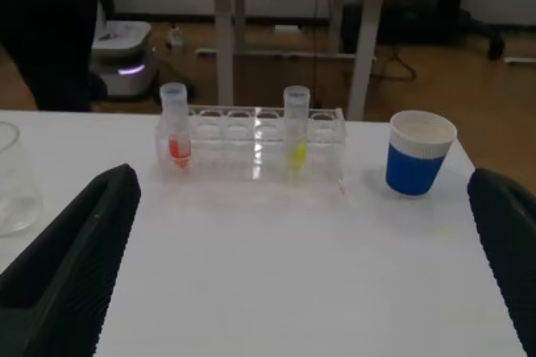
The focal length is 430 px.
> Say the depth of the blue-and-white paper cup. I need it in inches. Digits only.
21
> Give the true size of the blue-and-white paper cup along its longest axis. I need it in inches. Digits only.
4
